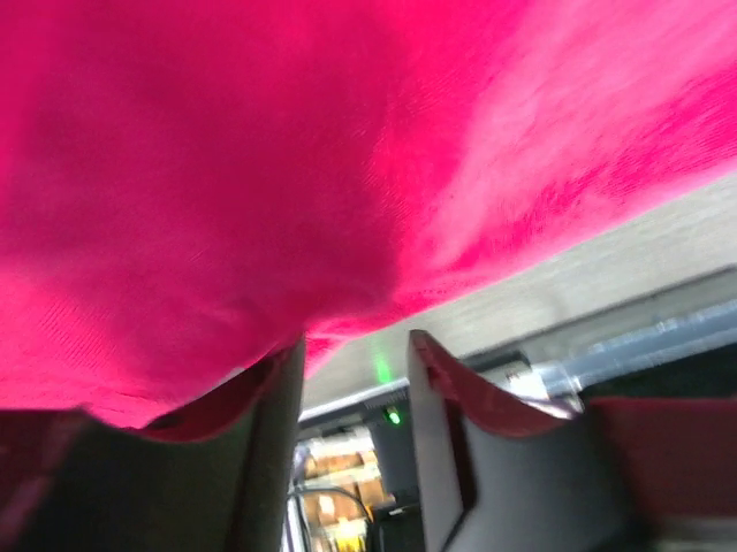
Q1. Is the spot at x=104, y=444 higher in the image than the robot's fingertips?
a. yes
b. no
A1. b.

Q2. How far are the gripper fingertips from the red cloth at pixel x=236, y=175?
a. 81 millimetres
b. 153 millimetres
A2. a.

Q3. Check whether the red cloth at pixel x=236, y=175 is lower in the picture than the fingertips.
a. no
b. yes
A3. a.

